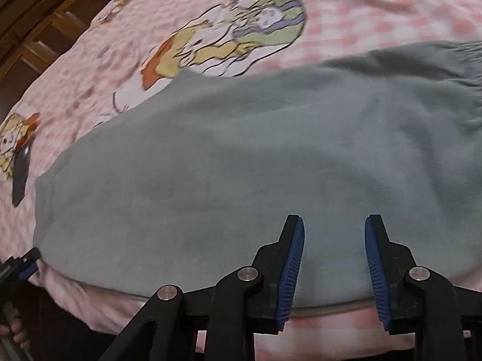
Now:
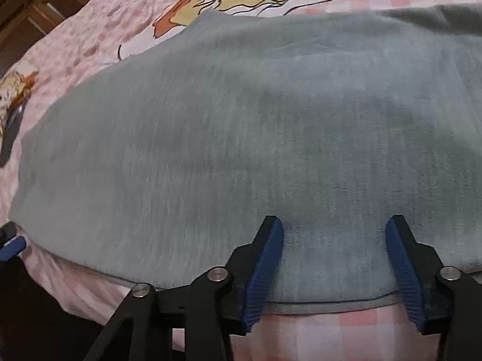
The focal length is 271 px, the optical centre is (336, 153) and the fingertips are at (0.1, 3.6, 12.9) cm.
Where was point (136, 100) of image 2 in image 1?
[135, 156]
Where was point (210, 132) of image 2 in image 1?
[194, 182]
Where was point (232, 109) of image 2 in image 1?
[208, 162]
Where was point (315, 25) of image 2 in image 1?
[268, 82]
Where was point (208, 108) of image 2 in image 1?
[191, 162]
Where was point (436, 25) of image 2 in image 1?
[369, 69]
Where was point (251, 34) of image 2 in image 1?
[219, 95]
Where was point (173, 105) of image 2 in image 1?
[164, 159]
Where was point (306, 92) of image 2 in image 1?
[260, 146]
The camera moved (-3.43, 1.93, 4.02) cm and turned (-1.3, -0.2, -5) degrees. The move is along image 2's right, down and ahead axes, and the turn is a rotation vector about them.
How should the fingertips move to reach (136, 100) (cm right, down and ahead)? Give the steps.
In image 1: (135, 156)
Lens distortion: too large to triangulate
Estimated depth ≈ 15.0 cm
Right of the camera ≈ -14.1 cm
Down from the camera ≈ -3.7 cm
From the fingertips = (right, down, depth) − fingertips = (-14.1, -3.7, 15.0) − (0.1, 3.6, 12.9) = (-14.2, -7.3, 2.1) cm
Between the fingers? no
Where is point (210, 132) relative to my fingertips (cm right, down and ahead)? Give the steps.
In image 1: (194, 182)
Lens distortion: too large to triangulate
Estimated depth ≈ 13.4 cm
Right of the camera ≈ -6.7 cm
Down from the camera ≈ -1.1 cm
From the fingertips = (right, down, depth) − fingertips = (-6.7, -1.1, 13.4) − (0.1, 3.6, 12.9) = (-6.8, -4.7, 0.5) cm
Between the fingers? no
